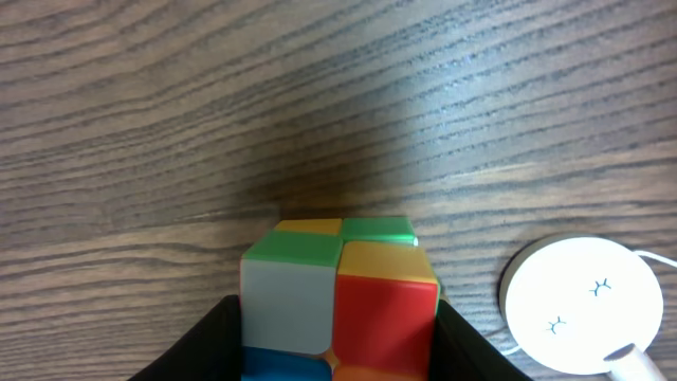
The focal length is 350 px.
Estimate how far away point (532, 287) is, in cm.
12.1
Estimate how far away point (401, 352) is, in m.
0.083
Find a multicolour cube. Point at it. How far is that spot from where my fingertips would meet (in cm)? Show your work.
Where the fingertips would meet: at (336, 313), depth ≈ 9.5 cm
Multicolour cube: at (340, 287), depth ≈ 8.2 cm
Ahead = object depth - fingertip depth = 8.2 - 9.5 = -1.3 cm
Right of the fingertips ≈ 0.1 cm
Down from the fingertips ≈ -1.1 cm
Distance = √(ahead² + right² + down²) = √((-1.3)² + 0.1² + (-1.1)²) = 1.7 cm
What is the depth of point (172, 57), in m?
0.128
